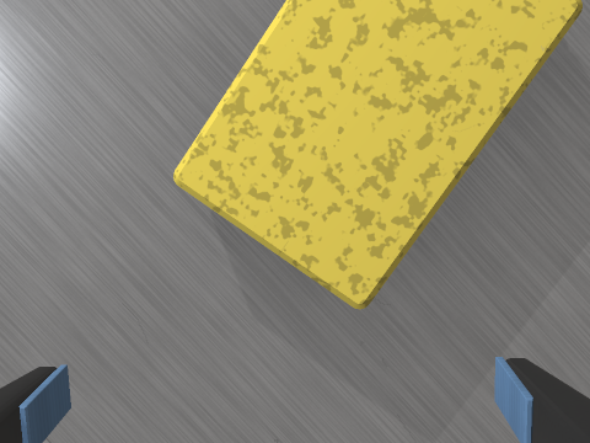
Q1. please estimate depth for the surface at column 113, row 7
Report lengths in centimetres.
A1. That's 21.6 cm.

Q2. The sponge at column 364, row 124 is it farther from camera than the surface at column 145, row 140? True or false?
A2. False

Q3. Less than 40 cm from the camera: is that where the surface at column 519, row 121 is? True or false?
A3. True

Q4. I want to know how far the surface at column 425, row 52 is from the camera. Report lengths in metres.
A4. Around 0.182 m.

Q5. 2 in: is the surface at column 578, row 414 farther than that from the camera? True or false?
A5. True

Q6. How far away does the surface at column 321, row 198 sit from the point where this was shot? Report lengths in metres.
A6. The camera is 0.189 m from the surface at column 321, row 198.

